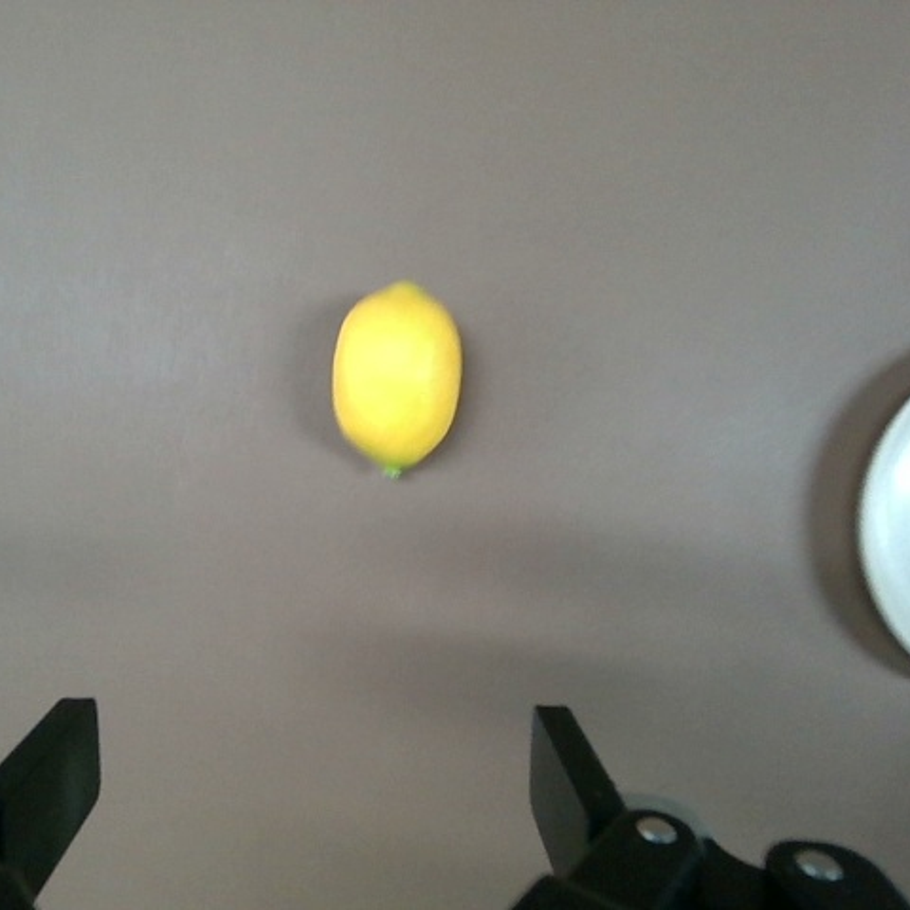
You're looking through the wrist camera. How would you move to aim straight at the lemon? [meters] 0.03 right; 0.09 up
